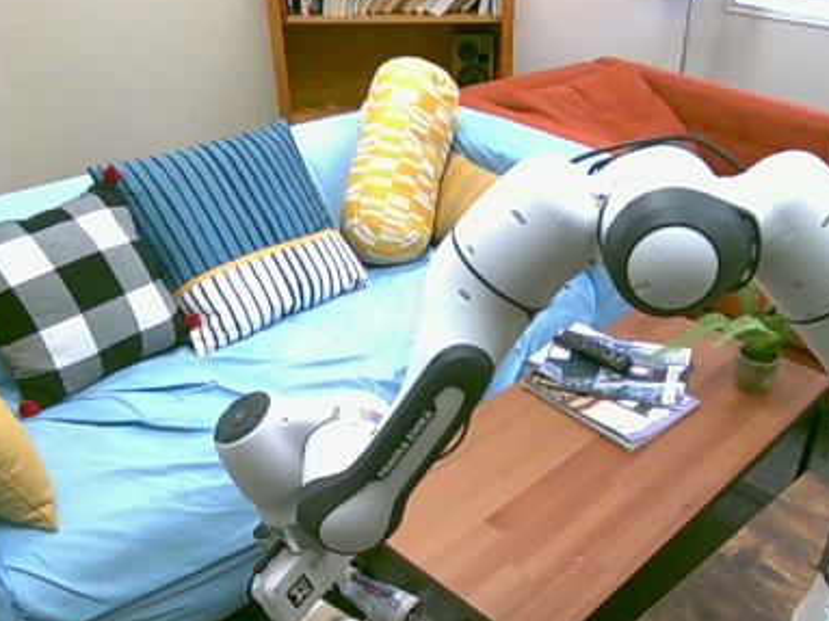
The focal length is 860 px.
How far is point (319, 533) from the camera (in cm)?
81.0
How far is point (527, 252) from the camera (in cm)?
72.7
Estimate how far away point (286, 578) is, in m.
0.940
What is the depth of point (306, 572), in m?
0.966
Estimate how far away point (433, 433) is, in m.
0.779
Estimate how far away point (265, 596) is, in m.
0.932
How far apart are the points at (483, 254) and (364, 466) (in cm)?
22.0
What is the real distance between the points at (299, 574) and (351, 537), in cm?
18.3
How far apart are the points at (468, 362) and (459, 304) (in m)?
0.052
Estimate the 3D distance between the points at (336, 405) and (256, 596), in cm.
23.5
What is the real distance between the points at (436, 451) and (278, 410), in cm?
17.8
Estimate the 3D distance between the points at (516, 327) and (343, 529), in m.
0.247
